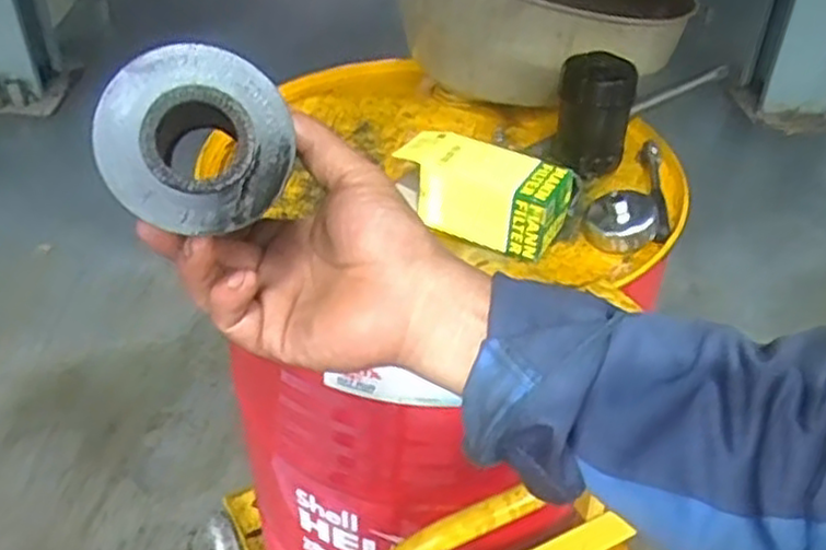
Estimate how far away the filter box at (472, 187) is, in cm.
87.4
